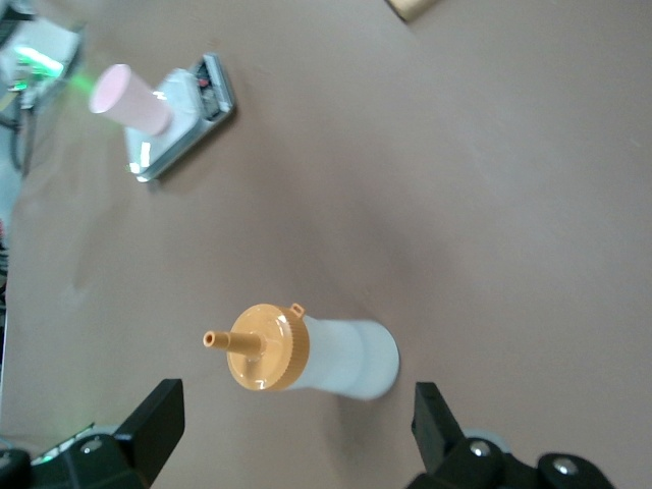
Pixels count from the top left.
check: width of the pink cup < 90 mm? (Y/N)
Y
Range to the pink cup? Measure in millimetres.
524 mm
